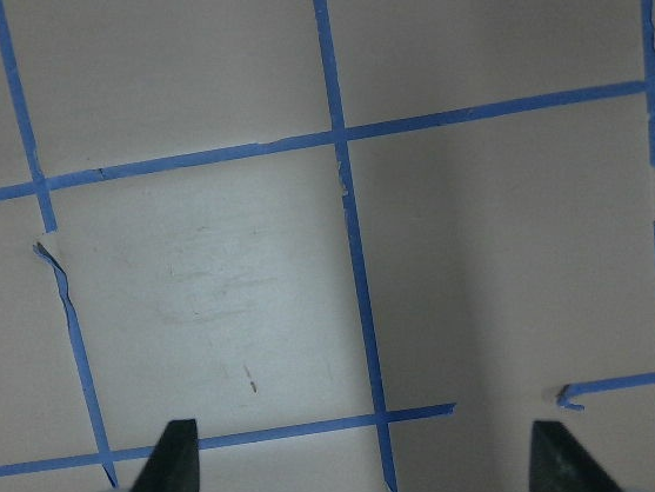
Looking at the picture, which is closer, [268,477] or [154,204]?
[154,204]

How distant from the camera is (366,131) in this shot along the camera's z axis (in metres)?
0.424

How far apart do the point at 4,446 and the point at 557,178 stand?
521 millimetres

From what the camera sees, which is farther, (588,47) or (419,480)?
(419,480)

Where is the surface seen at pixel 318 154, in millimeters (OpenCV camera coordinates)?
(-7, -72, 428)

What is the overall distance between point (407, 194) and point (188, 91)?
189 millimetres

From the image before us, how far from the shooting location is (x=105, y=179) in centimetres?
43.1

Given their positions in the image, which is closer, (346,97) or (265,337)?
(346,97)

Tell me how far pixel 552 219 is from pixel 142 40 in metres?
0.350

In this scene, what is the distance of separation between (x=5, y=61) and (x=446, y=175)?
35.4 cm

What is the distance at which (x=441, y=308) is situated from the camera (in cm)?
45.3

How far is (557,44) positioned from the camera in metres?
0.412

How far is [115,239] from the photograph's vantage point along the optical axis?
440 millimetres

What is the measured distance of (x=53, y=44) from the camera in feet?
1.346

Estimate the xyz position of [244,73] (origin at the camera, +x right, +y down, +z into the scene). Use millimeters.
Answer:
(-64, -133, 415)

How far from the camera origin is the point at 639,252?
44.4 cm

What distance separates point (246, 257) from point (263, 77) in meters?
0.143

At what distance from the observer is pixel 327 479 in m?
0.482

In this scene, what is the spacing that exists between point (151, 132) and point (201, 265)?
11.3 centimetres

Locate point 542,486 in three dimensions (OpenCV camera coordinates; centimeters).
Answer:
(5.4, 6.1, 13.9)

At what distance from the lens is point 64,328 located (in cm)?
45.5
